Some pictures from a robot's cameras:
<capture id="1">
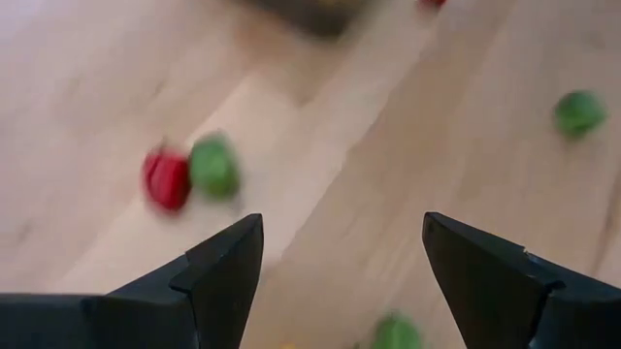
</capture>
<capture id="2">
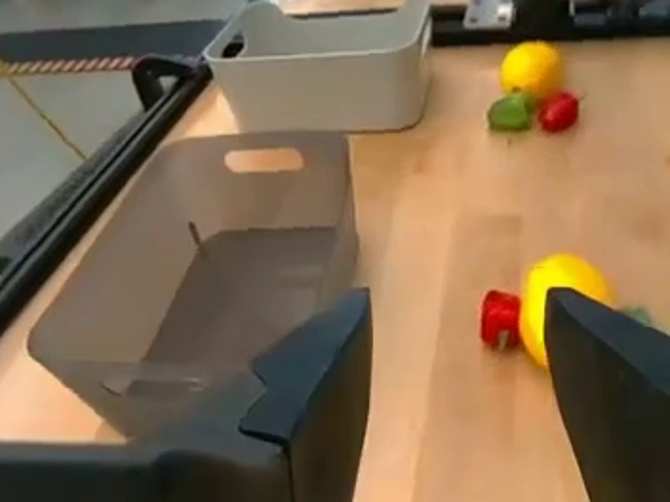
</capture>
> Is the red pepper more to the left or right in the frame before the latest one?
left
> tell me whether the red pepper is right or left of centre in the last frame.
right
